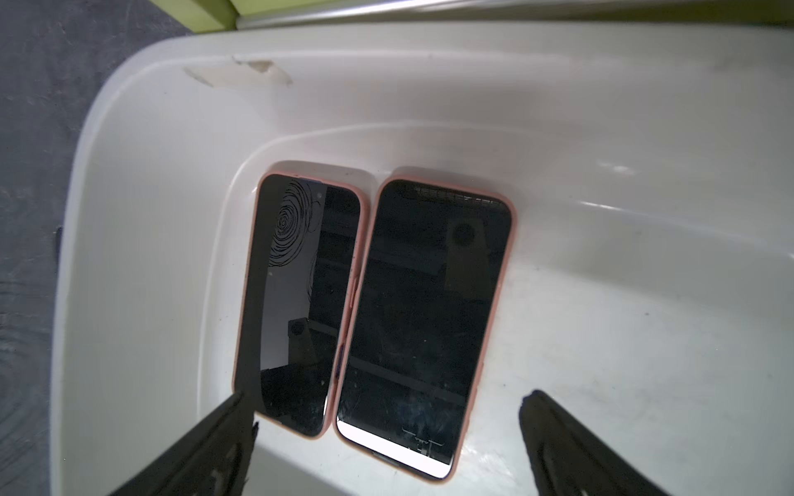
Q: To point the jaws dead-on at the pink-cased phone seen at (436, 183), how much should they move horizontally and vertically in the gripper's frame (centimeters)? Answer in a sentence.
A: The gripper should go 2.4 cm to the right and 5.0 cm up.
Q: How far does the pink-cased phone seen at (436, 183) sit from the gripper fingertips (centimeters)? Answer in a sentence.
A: Distance from the claw tips to the pink-cased phone seen at (436, 183) is estimated at 10.2 cm.
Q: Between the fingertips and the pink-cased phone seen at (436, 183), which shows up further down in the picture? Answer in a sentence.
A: In the picture, the fingertips appear further down.
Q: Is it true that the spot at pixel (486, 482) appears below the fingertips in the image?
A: Yes.
